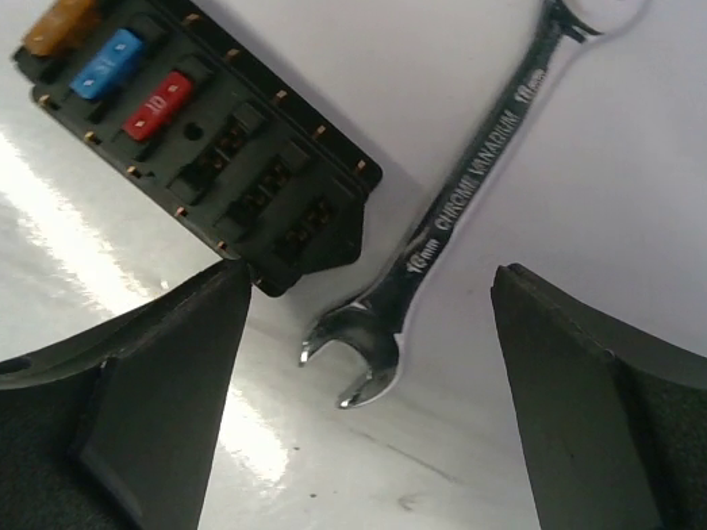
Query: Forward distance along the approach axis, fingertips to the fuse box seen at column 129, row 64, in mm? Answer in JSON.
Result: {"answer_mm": 29}
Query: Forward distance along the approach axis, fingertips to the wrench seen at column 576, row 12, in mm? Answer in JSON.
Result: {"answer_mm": 73}
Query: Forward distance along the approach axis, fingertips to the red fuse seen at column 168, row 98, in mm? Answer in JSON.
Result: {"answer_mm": 24}
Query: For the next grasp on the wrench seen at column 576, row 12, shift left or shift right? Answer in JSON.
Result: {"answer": "right"}
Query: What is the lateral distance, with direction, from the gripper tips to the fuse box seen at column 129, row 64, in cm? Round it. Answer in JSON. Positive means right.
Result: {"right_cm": -6}
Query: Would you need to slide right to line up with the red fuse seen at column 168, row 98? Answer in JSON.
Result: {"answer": false}
